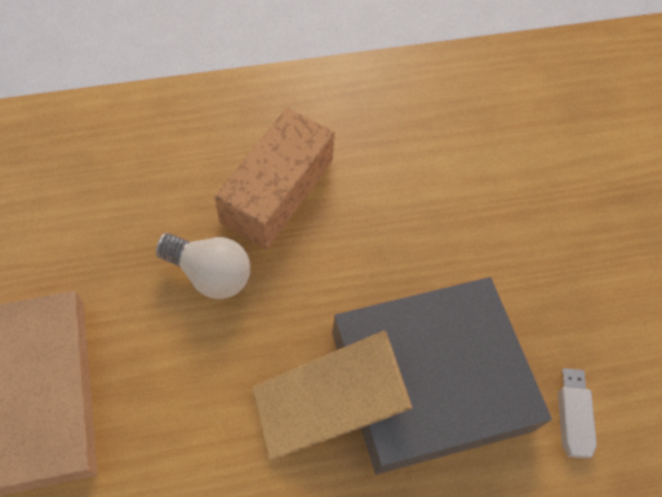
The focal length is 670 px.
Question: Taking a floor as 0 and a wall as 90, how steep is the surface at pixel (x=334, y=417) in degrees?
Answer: around 29 deg

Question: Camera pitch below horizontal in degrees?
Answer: around 62 deg

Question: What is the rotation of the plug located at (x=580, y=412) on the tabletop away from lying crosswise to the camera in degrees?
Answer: around 86 deg

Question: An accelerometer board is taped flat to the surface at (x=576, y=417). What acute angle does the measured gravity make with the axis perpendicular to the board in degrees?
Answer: around 0 deg

